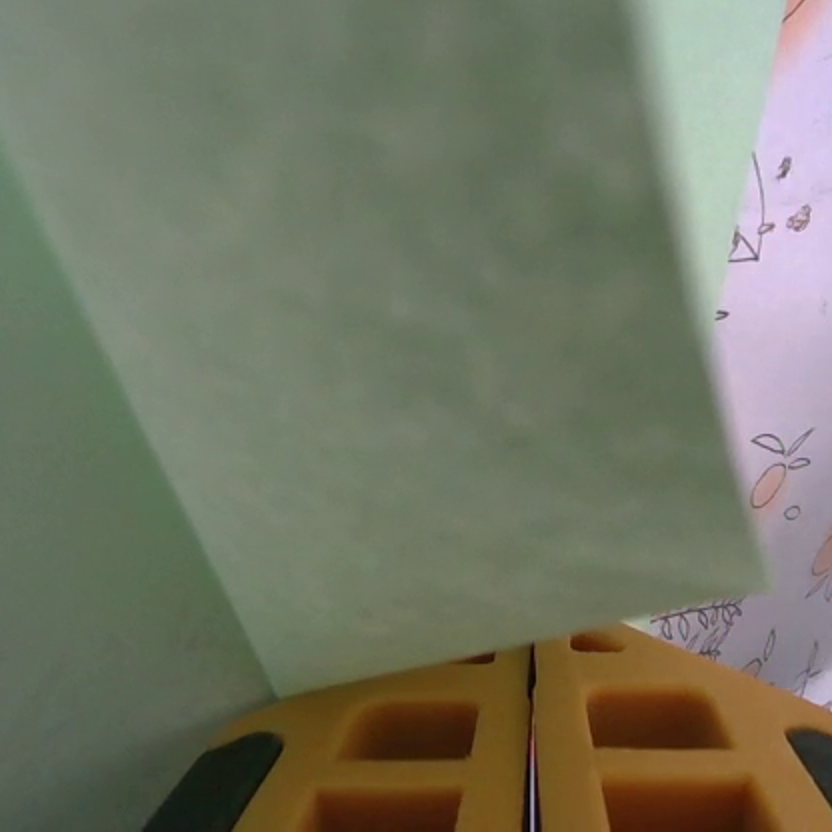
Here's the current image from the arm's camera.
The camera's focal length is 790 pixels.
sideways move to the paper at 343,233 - Left: 12mm.
